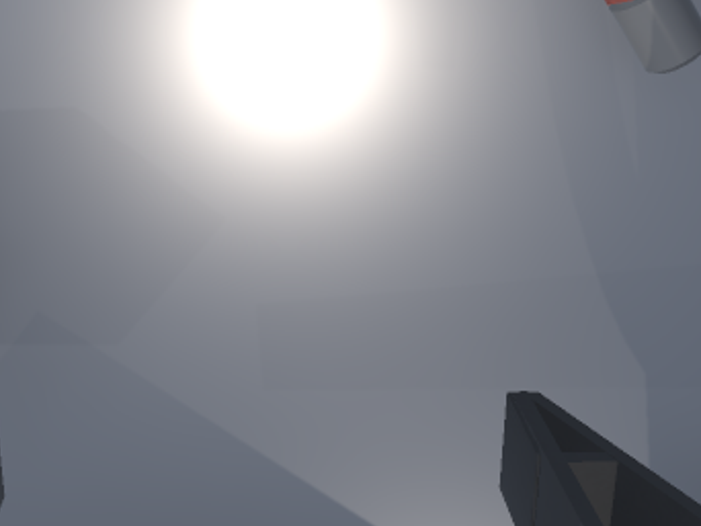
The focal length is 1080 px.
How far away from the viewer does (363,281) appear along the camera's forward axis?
0.190 meters

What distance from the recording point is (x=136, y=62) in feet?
0.562

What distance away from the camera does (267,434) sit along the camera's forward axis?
20.2cm

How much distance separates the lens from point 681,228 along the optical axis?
0.189 meters

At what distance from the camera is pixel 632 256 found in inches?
7.51
